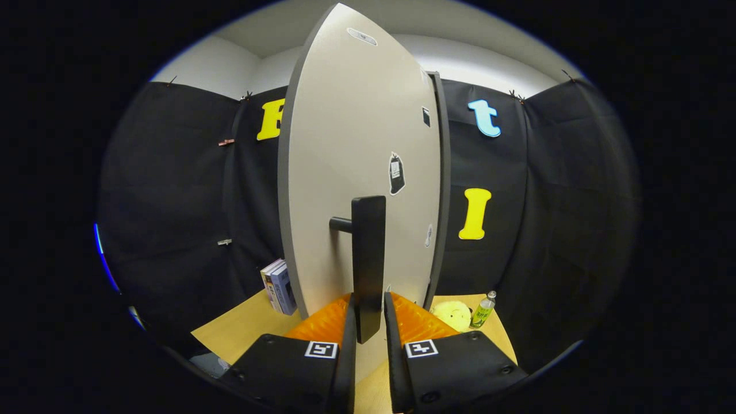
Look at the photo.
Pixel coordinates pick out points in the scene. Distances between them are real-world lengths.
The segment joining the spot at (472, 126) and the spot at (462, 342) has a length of 1.03 m.
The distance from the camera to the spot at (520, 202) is 0.81 m.
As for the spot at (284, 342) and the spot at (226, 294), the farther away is the spot at (226, 294).
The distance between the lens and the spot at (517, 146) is 0.74 m.
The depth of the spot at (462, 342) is 0.06 m.
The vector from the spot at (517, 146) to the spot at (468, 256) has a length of 0.77 m.
